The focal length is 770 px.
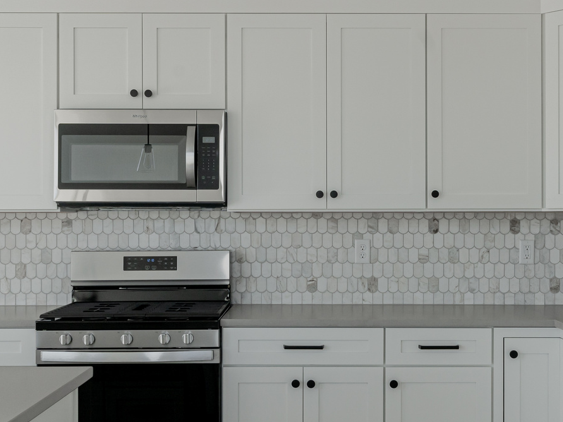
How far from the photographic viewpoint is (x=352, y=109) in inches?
135

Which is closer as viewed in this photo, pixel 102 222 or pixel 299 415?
pixel 299 415

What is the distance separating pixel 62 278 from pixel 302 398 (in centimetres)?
138

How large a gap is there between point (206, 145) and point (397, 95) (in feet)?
2.89

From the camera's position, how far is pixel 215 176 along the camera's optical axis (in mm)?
3418

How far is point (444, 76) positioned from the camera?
343 centimetres

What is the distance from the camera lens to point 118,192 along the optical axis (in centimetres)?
347

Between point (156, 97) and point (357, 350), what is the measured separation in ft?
4.70

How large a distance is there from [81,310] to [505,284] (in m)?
1.98

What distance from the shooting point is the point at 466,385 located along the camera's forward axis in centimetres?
316

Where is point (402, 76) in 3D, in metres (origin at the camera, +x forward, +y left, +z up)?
(3.43, -0.55, 0.61)

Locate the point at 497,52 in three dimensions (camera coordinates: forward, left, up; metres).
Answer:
(3.41, -0.97, 0.71)

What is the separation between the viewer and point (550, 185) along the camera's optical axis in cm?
337

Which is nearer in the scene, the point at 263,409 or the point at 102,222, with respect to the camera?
the point at 263,409

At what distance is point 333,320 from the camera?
3.17 metres

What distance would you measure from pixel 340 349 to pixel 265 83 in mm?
1225

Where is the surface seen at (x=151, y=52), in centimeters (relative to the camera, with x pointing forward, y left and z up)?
(349, 57, 71)

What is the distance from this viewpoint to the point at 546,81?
3.38m

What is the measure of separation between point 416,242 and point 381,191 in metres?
0.43

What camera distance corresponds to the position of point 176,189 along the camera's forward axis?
345 cm
